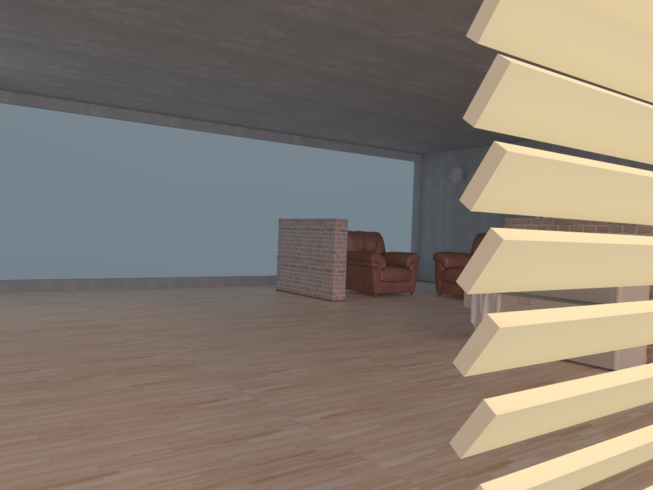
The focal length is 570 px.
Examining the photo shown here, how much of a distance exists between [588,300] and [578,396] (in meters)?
3.82

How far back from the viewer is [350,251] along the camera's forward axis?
841cm

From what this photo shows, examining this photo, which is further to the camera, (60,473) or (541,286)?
(60,473)

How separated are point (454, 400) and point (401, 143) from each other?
7280 mm

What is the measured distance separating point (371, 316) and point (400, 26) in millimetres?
2942

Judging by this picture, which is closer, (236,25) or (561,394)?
(561,394)

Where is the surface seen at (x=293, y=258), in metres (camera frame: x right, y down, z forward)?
(-0.46, 0.18, 7.95)

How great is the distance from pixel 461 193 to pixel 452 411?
7.81m

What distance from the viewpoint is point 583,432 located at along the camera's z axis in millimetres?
2567

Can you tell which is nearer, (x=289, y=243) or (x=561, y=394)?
(x=561, y=394)

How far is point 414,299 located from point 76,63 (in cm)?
499

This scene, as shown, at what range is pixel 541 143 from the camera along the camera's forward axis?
8.90m

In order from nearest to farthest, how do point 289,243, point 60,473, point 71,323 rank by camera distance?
point 60,473
point 71,323
point 289,243

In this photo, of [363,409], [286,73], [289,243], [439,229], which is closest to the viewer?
[363,409]

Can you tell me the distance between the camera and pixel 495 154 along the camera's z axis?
420mm

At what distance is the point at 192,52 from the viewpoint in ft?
17.0

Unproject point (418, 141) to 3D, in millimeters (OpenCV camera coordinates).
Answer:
(1561, -1744, 9577)

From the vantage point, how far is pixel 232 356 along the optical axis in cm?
387

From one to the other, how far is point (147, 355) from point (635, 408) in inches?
117

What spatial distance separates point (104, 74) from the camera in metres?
6.01

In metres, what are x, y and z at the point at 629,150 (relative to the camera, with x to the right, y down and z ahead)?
(0.30, -0.09, 0.56)

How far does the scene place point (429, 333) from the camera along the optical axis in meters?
5.08

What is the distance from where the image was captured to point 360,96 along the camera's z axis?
655 centimetres
